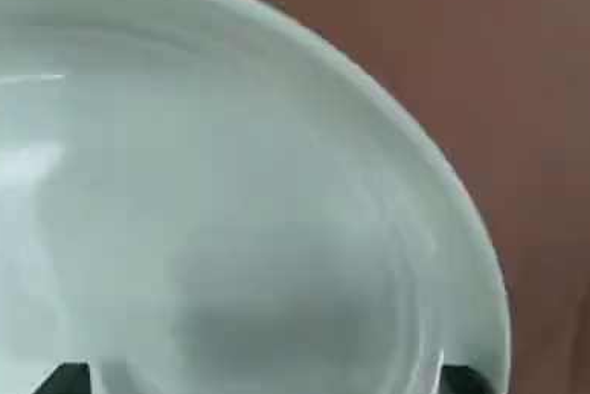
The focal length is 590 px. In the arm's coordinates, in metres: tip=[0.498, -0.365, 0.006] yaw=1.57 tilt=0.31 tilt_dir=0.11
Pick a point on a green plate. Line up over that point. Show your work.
Green plate: pixel (191, 156)
Going straight down, the gripper lands at: (268, 373)
Gap right in the picture ≈ -0.015 m
Gap up in the picture ≈ 0.061 m
Picture right, in the arm's axes = (cos(yaw), sin(yaw)) = (cos(1.57), sin(1.57)) = (0.001, 1.000)
Picture up, in the arm's axes = (-sin(yaw), cos(yaw)) = (-1.000, 0.001)
Move = gap right * picture right + gap up * picture up = -0.015 * (0.001, 1.000) + 0.061 * (-1.000, 0.001) = (-0.061, -0.015) m
Target = tip + move = (0.498, -0.365) + (-0.061, -0.015) = (0.437, -0.380) m
Length of the move = sqrt((-0.061)^2 + (-0.015)^2) = 0.063 m
Lined up before moving (within 0.02 m)? 0.063 >= 0.02, so no
